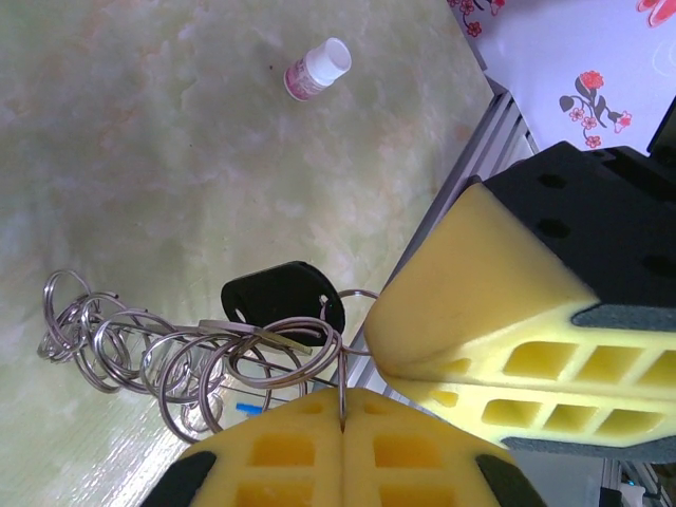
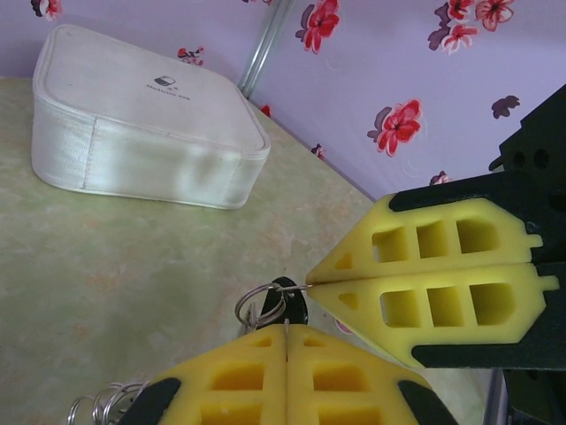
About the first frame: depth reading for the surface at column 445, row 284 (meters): 0.079
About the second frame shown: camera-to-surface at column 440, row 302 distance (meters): 0.099
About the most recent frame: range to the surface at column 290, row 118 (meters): 0.826
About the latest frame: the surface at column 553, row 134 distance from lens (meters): 0.105
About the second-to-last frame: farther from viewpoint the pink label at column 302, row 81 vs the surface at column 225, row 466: pink label at column 302, row 81
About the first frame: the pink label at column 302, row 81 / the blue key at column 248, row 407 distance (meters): 0.236
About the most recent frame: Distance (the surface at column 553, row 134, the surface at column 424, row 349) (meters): 0.076
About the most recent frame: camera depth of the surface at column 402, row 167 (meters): 0.702
